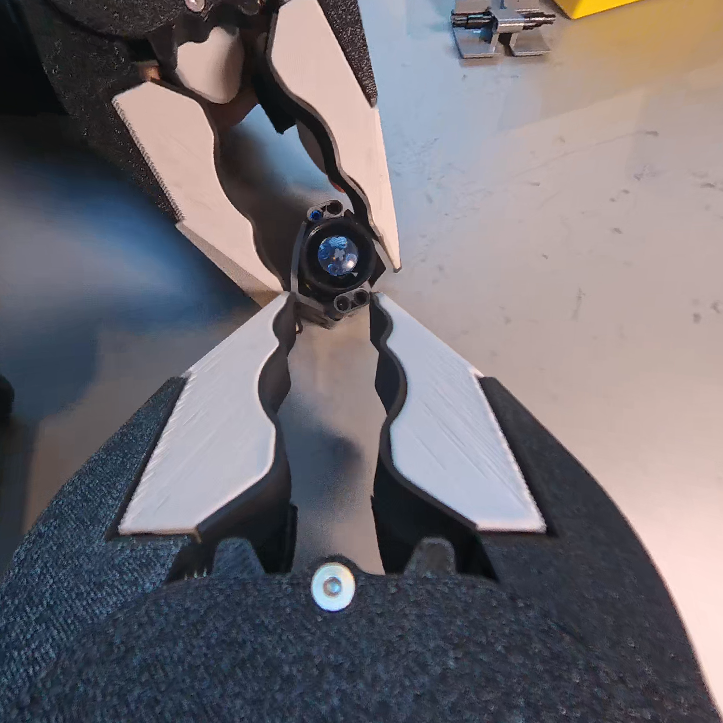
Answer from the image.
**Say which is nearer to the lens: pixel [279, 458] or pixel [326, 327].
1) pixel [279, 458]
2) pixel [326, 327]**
1)

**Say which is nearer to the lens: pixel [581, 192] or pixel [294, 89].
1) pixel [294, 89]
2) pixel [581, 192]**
1)

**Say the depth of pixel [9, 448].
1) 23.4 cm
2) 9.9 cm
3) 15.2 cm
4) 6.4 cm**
3)

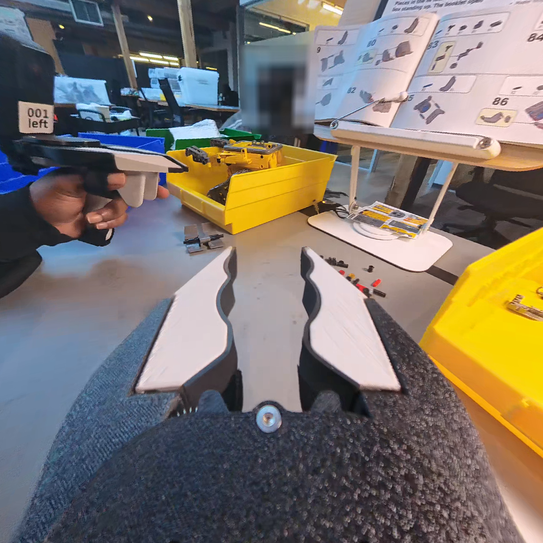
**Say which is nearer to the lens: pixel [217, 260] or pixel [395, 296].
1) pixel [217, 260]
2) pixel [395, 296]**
1)

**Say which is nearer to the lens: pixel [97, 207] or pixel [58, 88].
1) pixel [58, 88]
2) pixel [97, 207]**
2)

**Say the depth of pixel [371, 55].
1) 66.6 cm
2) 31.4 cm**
2)

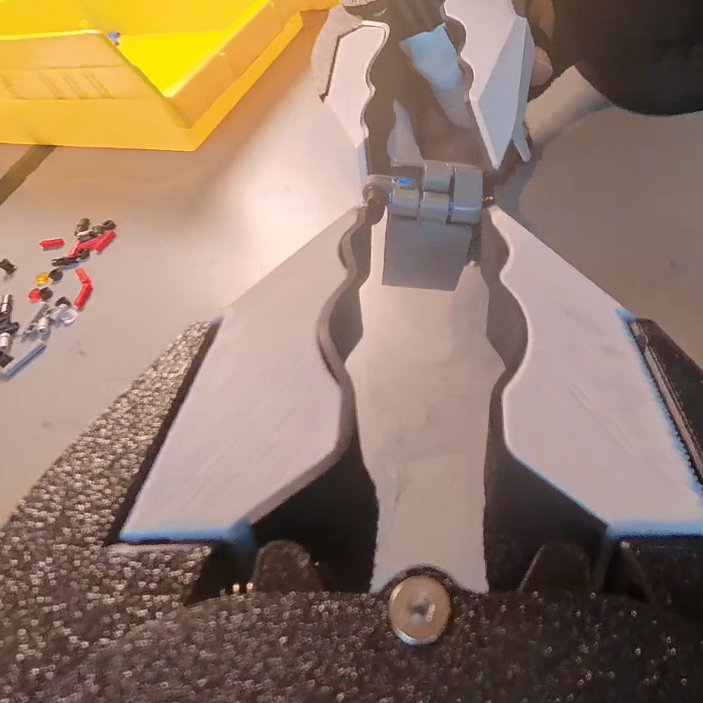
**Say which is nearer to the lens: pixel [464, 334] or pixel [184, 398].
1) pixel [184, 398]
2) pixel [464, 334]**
1)

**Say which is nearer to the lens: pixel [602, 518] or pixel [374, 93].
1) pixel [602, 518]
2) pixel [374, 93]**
1)

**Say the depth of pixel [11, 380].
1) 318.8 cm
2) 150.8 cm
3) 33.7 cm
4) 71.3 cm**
3)

